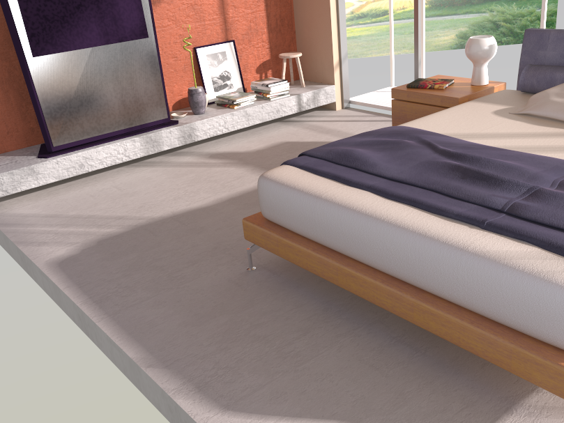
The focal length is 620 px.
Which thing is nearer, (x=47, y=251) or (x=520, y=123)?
(x=520, y=123)

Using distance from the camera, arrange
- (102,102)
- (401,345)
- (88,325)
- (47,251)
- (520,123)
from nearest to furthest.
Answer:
(401,345) < (88,325) < (520,123) < (47,251) < (102,102)

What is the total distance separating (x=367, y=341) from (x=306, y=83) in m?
4.39

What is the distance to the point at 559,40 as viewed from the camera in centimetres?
408

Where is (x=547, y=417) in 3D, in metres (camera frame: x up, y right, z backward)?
(-0.74, 0.95, -2.18)

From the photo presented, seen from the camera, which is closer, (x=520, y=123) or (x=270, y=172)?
(x=270, y=172)

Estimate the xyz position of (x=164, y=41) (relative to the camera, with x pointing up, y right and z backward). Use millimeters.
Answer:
(1575, -1091, -5768)

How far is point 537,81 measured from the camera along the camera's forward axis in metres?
4.05

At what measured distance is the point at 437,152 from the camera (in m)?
3.11

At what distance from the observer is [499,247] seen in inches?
86.6

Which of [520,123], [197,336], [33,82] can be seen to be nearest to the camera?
[197,336]

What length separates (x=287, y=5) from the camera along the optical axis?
6.52 metres

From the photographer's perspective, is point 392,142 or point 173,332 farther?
point 392,142

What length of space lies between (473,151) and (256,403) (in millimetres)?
1642

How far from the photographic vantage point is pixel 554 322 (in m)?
1.99

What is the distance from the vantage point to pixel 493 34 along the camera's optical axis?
22471mm

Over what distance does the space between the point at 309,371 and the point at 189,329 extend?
0.68 meters

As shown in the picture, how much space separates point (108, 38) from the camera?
5.00 m

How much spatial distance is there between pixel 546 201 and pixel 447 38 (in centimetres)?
2166

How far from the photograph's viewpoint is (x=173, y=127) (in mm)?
5405

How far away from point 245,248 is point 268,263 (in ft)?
0.86

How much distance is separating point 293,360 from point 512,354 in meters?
0.92

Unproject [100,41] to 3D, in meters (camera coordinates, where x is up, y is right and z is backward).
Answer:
(1.35, -1.44, -4.96)
